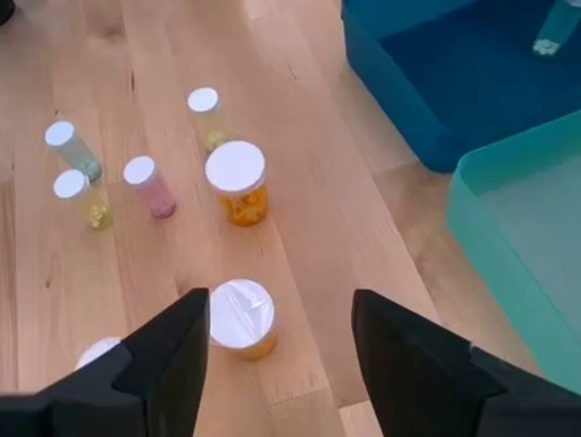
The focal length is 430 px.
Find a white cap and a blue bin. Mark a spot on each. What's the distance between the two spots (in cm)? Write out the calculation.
White cap: at (235, 165), depth: about 32.2 cm
Blue bin: at (463, 86), depth: about 40.2 cm
Gap in the image plane: about 23.1 cm
Depth gap = 40.2 - 32.2 = 8.0 cm
Distance = sqrt(gap in the image plane^2 + depth gap^2) = sqrt(23.1^2 + 8.0^2) = 24.4 cm
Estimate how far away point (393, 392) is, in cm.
8.4
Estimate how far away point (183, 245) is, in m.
0.373
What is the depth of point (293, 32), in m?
0.466
